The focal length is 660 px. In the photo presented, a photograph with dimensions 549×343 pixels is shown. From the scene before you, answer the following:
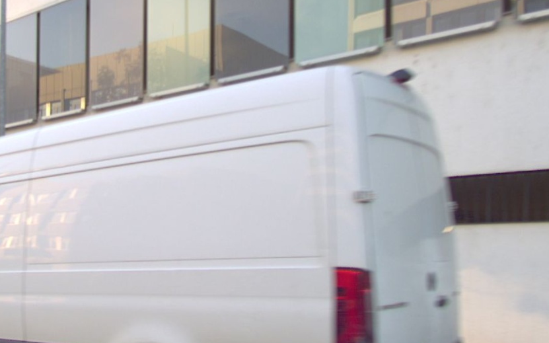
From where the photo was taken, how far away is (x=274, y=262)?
4.08 meters

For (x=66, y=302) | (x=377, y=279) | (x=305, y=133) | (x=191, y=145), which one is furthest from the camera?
(x=66, y=302)

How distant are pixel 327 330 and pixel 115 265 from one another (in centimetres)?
170

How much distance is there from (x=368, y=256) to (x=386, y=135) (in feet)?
2.47

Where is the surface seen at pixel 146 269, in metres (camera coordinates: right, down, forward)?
(-0.87, 0.65, 4.50)

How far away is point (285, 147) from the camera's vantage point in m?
4.18

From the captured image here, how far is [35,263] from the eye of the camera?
5.09 meters

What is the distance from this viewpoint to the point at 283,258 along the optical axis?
406cm

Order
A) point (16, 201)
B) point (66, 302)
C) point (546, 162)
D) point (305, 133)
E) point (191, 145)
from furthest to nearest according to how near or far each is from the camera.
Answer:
point (546, 162) > point (16, 201) > point (66, 302) > point (191, 145) > point (305, 133)

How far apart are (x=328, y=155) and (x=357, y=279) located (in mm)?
730

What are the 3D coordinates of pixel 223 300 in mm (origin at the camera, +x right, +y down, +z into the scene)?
(-314, 794, 4186)

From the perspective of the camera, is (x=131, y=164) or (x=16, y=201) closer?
(x=131, y=164)

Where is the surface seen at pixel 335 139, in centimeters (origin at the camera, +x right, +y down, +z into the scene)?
(33, -17, 403)

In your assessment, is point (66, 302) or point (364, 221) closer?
point (364, 221)

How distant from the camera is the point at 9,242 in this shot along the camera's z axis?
530 centimetres

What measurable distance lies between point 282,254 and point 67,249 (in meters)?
1.85

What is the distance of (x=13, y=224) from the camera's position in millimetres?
5302

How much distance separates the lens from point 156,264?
4.50 m

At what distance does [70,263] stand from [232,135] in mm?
1648

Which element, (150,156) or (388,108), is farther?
(150,156)

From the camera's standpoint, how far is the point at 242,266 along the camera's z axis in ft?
13.7

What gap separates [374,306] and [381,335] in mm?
159

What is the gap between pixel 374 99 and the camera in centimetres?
417
